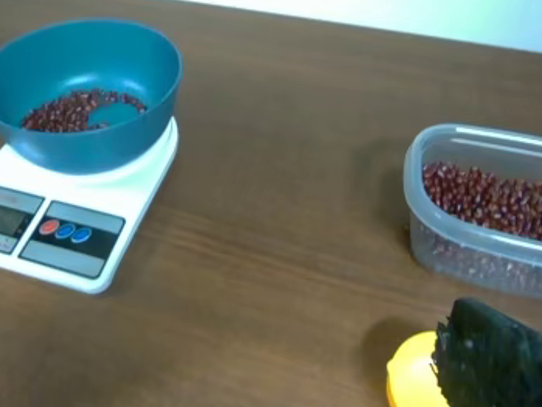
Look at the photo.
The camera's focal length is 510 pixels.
Q: How far do I shift left or right to line up with the bowl seen at (109, 55)? Tell me briefly.
A: 99 mm left, more or less.
Q: How far do I shift left or right to line up with the scale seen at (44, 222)? Tell me briefly.
A: 132 mm left, more or less.
Q: How far do I shift left or right to line up with the yellow scoop? Tell me briefly.
A: 124 mm right, more or less.
Q: up or down in the picture so the gripper points at the yellow scoop
Answer in a sentence.
A: Move the hand down.
Q: In the direction the gripper is pointing, how far off is the bowl seen at (109, 55)? Tell me briefly.
A: Approximately 411 mm.
Q: fingertips to the scale, forward component along the gripper's axis only? Tell me briefly.
A: Still 266 mm.
